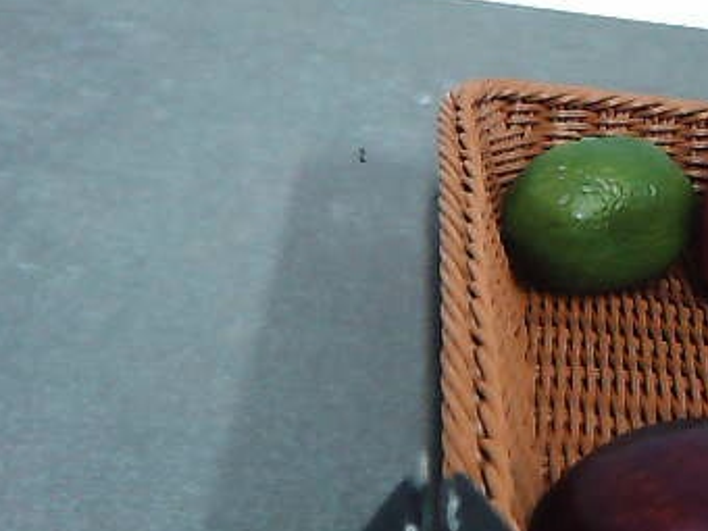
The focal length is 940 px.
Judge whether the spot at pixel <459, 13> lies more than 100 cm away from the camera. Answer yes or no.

no

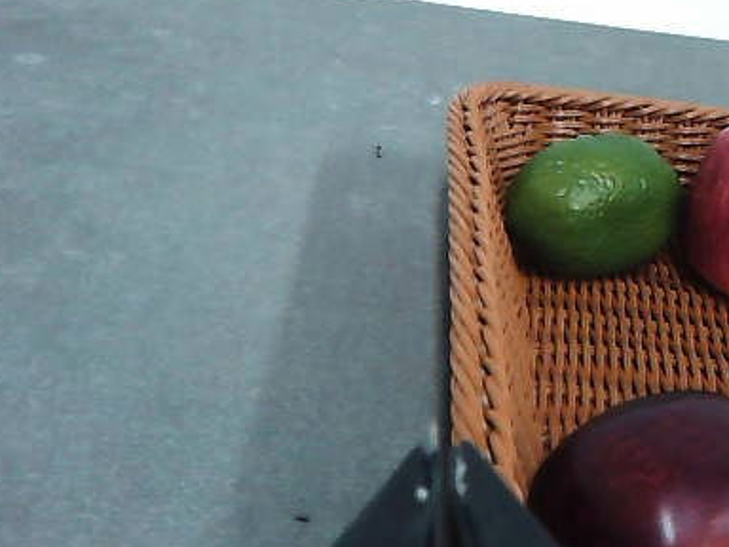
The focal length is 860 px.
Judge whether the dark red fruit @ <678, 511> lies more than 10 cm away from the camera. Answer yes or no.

yes

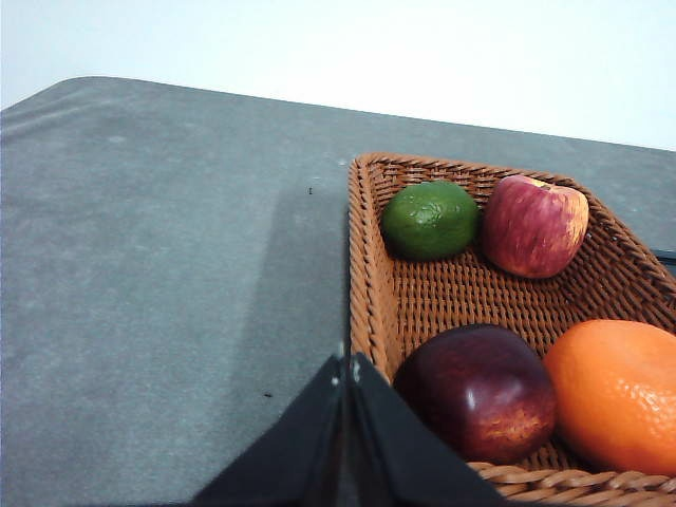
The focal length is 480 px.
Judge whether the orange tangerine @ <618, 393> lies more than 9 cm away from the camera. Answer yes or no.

yes

